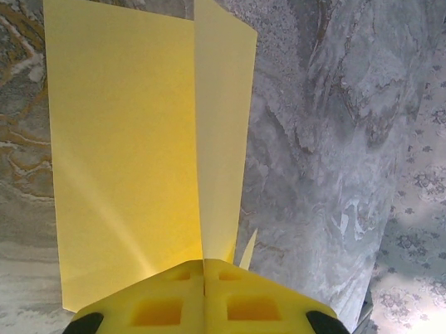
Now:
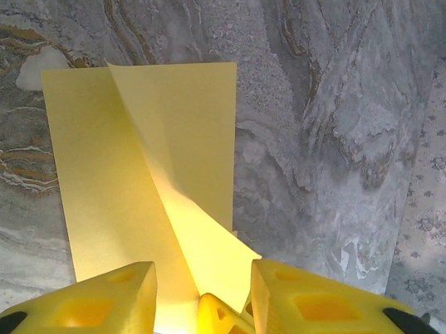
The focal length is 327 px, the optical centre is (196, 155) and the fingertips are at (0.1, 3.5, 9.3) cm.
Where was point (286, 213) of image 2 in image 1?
[287, 179]
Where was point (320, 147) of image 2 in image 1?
[326, 100]
